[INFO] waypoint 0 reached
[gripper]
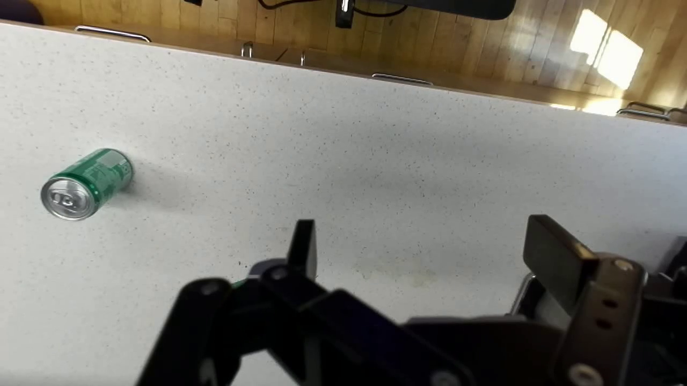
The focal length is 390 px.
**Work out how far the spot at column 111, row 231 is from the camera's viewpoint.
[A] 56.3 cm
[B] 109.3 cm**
[A]

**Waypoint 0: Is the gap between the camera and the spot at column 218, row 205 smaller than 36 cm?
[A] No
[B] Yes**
[A]

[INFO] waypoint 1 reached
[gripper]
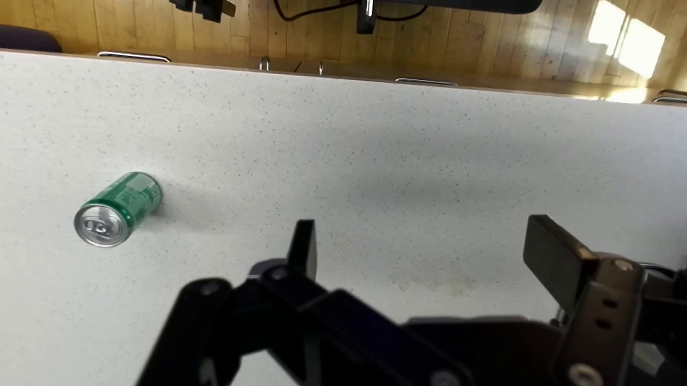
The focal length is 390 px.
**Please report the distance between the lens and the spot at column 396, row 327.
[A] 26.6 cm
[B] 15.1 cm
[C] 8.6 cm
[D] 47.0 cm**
[C]

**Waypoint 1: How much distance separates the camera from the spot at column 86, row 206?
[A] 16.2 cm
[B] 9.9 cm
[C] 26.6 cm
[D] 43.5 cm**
[D]

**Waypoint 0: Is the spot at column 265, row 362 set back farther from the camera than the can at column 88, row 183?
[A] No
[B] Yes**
[B]

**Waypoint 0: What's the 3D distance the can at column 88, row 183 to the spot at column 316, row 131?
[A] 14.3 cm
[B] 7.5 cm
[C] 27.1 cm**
[C]

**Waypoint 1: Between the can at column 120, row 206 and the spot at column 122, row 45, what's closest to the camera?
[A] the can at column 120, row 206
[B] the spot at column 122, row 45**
[A]

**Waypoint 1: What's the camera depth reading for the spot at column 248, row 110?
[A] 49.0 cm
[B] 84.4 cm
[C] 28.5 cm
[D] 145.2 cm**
[A]

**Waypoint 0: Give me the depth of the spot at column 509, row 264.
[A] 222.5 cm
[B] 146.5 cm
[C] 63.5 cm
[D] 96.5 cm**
[C]

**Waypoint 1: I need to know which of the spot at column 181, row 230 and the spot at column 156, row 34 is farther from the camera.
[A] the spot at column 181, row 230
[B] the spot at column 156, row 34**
[B]

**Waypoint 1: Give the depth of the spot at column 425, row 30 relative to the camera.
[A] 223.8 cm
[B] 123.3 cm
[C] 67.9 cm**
[B]

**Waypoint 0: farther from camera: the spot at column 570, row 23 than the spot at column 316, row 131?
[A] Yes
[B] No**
[A]

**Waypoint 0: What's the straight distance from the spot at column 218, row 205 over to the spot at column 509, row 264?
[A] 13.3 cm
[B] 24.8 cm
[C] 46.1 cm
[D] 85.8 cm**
[C]

